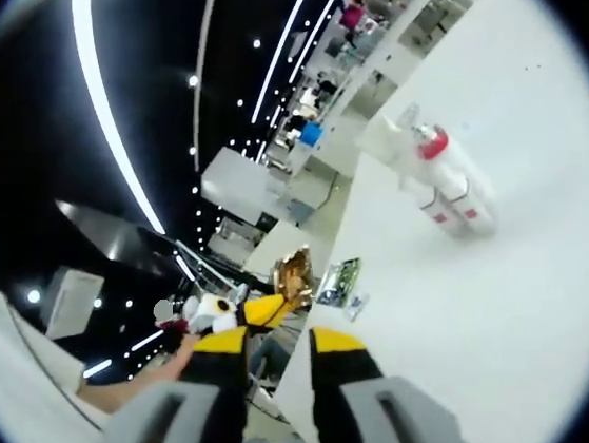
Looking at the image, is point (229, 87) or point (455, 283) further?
point (229, 87)

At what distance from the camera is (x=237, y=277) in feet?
2.614

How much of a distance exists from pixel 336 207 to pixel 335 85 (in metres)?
3.578

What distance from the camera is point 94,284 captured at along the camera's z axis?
1.844 metres

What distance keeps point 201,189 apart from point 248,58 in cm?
306.1

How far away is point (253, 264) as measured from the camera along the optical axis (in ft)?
6.649

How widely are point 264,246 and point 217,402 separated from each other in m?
2.055

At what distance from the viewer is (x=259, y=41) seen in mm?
3129

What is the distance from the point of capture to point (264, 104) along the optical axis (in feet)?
17.011

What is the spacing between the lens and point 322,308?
20.16 inches

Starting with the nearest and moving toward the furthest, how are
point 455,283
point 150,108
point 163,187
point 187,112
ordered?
1. point 455,283
2. point 150,108
3. point 187,112
4. point 163,187

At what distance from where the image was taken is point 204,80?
112.27 inches

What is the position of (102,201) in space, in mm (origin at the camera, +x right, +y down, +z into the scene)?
(-2409, -284, 2001)

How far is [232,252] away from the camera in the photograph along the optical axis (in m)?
5.218

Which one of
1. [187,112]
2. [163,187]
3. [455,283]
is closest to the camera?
[455,283]

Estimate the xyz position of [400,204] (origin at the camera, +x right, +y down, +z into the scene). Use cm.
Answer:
(22.5, -3.8, 42.8)

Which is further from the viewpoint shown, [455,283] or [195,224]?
[195,224]

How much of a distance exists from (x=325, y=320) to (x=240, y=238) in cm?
504.1

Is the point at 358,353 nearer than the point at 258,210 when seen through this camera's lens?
Yes

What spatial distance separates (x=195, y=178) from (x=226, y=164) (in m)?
0.760

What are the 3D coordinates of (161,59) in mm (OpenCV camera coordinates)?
(-1494, -1934, 1700)

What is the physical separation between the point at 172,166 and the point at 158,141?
0.768 meters

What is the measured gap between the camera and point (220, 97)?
3.590 meters
